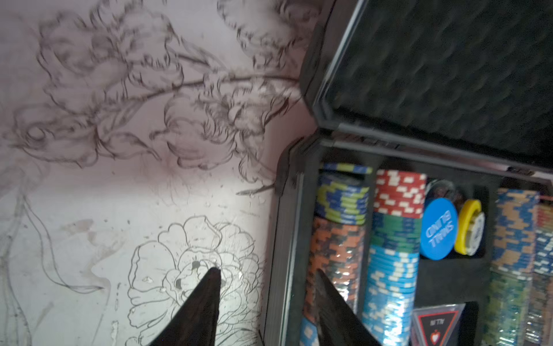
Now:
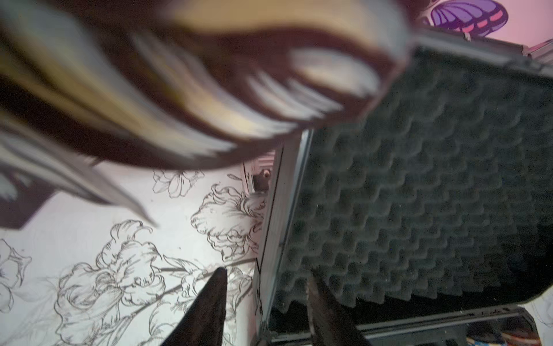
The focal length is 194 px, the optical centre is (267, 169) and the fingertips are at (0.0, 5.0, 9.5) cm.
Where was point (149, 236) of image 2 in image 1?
[162, 6]
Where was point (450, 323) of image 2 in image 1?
[488, 171]
